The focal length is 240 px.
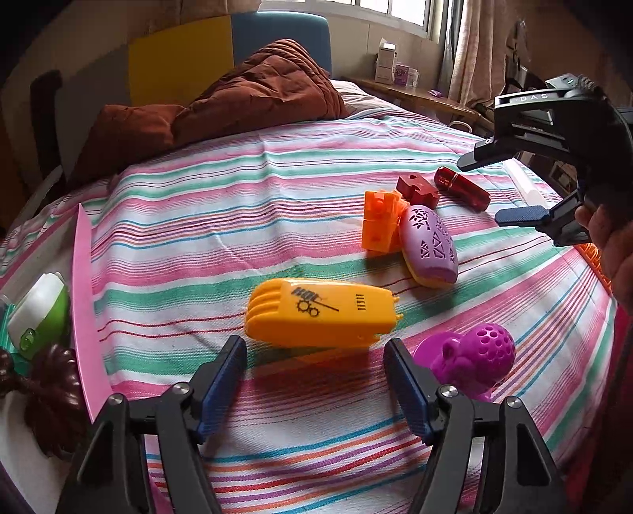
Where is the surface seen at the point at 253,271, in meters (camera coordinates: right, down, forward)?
(-0.037, -0.003, 0.146)

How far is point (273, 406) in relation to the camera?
96mm

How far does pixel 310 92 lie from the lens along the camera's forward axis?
322mm

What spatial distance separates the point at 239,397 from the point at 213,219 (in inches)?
5.31

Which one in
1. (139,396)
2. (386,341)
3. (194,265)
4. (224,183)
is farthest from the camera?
(224,183)

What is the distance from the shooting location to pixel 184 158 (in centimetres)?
25.0

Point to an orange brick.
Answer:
(381, 225)

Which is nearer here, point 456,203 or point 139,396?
point 139,396

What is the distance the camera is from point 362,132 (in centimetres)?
31.4

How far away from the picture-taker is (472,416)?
54 millimetres

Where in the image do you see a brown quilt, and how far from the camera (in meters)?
[253,91], 0.279 meters

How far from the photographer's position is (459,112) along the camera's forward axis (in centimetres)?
71.4

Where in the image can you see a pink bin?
[85, 300]

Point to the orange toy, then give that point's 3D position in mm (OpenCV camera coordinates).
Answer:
(320, 316), at (2, 15, 91)

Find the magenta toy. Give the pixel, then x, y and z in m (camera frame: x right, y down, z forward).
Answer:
(470, 356), at (0.064, 0.032, 0.080)

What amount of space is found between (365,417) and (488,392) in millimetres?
58

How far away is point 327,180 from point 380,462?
0.737 feet

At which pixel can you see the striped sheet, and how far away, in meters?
(221, 205), 0.188 meters

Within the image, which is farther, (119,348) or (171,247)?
(171,247)

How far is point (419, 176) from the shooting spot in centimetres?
22.1

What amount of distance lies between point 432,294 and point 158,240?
20.1cm

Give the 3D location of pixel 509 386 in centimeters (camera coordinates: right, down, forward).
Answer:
(11.7, 6.6, 9.9)

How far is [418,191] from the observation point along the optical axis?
20.2 cm
